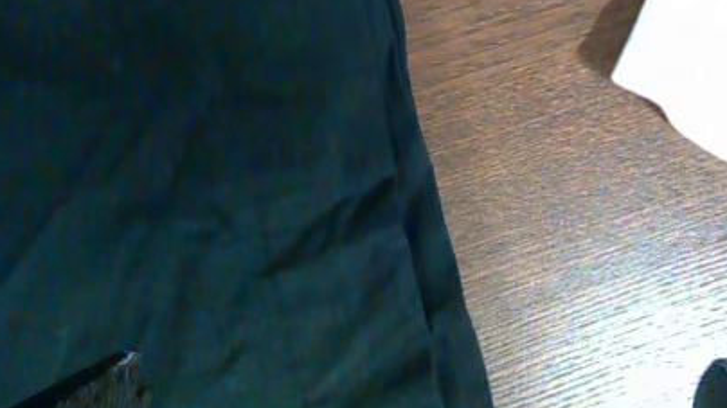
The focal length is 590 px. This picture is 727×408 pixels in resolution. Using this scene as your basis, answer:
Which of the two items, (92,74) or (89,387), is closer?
(89,387)

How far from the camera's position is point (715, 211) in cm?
19.5

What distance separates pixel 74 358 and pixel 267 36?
12.7 centimetres

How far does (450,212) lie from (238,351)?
8.7 cm

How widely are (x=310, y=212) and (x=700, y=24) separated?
5.70 inches

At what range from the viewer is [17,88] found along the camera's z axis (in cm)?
20.2

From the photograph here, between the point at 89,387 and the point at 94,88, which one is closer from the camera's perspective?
the point at 89,387

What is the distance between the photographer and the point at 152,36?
0.199 m

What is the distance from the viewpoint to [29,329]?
0.687ft

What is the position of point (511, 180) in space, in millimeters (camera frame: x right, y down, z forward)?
(52, -8, 197)

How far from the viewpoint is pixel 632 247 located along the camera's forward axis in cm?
19.8

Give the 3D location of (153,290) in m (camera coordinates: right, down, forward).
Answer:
(-0.070, 0.029, 0.207)

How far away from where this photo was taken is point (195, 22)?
7.78 inches

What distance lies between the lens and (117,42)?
0.654ft

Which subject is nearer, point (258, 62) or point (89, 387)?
point (89, 387)

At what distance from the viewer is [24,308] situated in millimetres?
209

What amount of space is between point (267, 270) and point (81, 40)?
0.098m

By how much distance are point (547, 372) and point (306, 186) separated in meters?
0.107

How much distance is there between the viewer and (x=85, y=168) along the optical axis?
0.669ft

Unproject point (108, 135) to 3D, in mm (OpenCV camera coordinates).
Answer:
(-84, -23, 202)

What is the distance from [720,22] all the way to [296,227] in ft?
0.519
